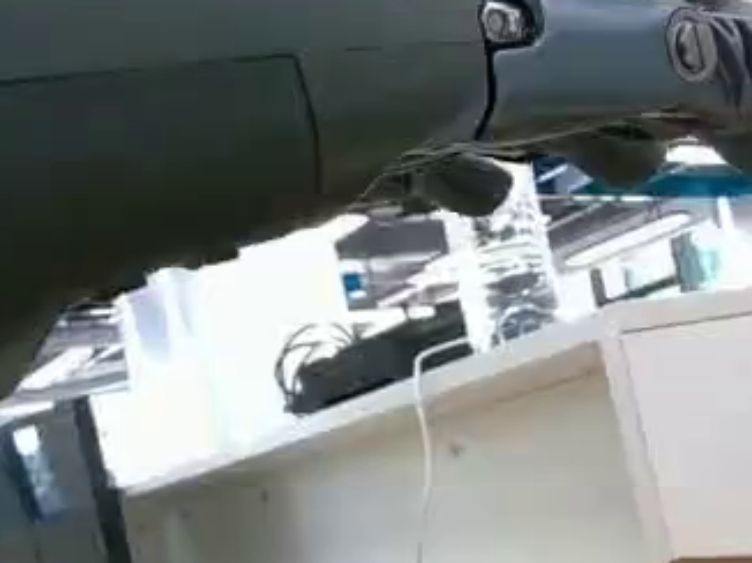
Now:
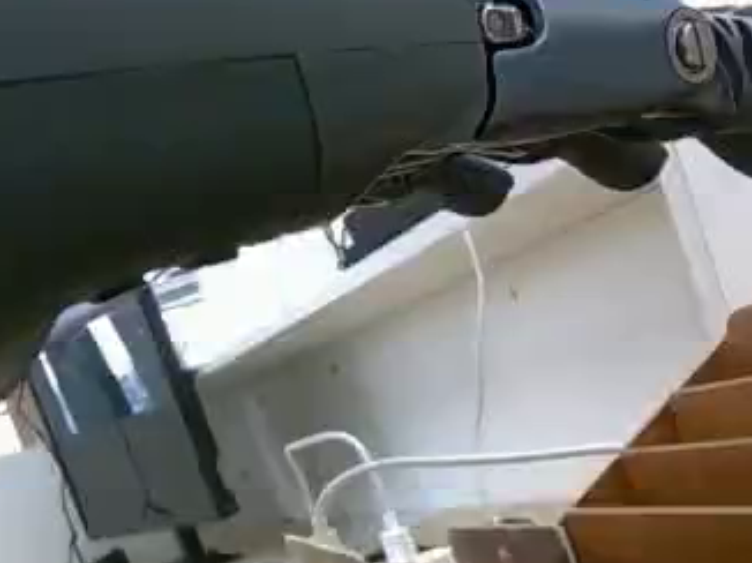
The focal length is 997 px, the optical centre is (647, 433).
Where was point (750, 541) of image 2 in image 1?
out of view
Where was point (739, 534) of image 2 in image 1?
out of view
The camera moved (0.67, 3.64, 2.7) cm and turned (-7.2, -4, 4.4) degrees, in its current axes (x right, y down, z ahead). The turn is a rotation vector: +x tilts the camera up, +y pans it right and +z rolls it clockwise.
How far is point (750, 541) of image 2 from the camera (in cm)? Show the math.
Same point in image 1: out of view, so can't triangulate
Depth by eye ≈ 21.8 cm
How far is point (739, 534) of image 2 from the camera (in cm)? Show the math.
Same point in image 1: out of view, so can't triangulate
Depth by eye ≈ 22.0 cm
